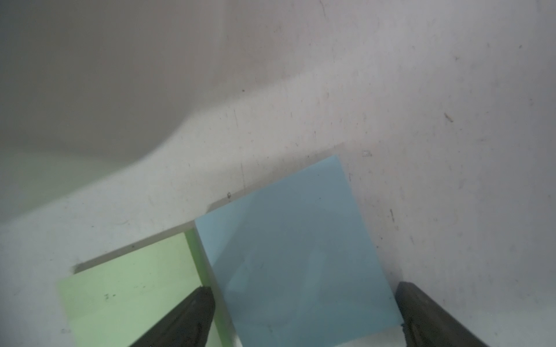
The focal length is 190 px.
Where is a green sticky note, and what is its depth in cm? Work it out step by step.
Position in the image: (126, 300)
Endpoints: (68, 323), (197, 272)
Apparent size = sqrt((197 - 68)^2 + (323 - 272)^2) = 139 px
Physical size ≈ 7.6 cm
Distance = focal length * physical size / apparent size = 190 * 7.6 / 139 = 10.4 cm
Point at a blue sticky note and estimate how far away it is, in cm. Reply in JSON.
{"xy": [295, 247], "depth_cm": 9.1}
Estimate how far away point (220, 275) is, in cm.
9.3
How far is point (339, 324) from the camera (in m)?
0.089
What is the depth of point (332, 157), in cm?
9.0
